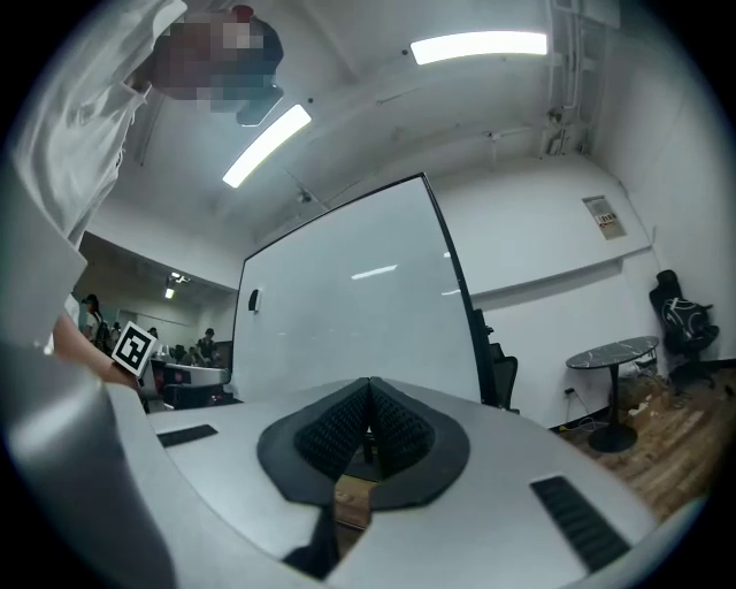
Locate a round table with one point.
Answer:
(616,357)

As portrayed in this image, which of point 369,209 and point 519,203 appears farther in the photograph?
point 519,203

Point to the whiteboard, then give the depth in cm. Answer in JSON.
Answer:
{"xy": [357, 322], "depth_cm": 60.9}

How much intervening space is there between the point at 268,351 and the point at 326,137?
2.358 m

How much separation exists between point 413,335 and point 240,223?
139.95 inches

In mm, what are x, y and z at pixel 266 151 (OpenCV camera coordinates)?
(-1046, -1447, 1303)

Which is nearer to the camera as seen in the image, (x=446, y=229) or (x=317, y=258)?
(x=446, y=229)

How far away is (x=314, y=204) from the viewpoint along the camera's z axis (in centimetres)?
238.8

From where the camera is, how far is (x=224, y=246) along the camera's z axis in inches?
97.25

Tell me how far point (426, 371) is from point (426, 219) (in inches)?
20.42

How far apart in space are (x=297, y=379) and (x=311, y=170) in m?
2.521

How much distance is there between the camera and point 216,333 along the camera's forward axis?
2930mm

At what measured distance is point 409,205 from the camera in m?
0.641

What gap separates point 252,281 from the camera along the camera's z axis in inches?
37.63

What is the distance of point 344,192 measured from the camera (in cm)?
221.5

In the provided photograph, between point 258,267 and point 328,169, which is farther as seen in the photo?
point 328,169

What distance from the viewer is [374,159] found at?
1.983 metres

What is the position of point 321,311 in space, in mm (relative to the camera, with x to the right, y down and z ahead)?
(-198, 68, 695)

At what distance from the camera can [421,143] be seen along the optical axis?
1.751 m
